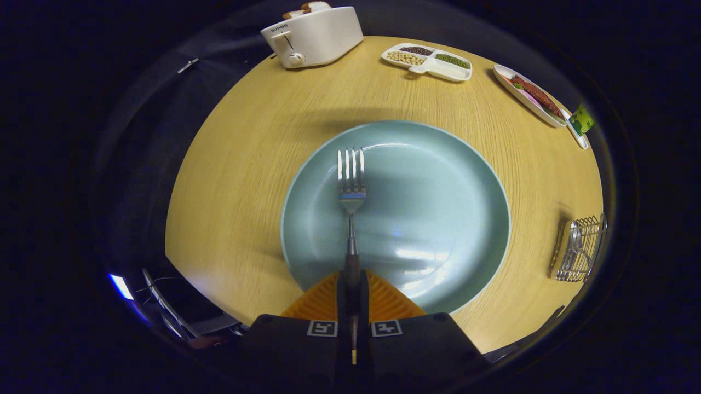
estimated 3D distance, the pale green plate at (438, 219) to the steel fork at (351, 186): 3.5 inches
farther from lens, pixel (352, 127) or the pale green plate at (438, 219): Pixel (352, 127)
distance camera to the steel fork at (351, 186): 6.5 inches
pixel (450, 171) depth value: 6.2 inches
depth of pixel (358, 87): 8.5 inches
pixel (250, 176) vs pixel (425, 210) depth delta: 2.2 inches
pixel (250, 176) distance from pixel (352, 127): 6.0 inches
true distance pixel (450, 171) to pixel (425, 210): 2.0 inches
